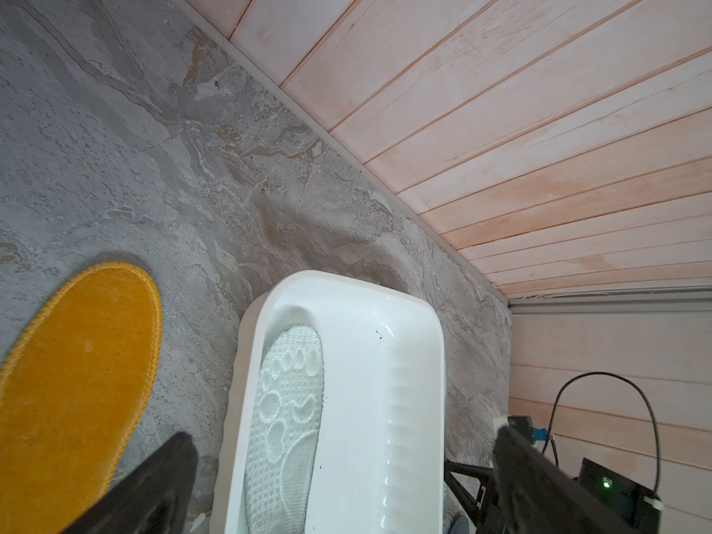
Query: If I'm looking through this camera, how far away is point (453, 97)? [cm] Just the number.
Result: 32.8
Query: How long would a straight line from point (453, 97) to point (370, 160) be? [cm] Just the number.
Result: 13.3
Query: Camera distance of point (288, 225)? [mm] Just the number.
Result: 312
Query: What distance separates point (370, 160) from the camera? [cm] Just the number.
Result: 42.6
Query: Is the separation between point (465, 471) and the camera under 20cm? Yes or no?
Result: no
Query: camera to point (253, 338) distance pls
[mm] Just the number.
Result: 203
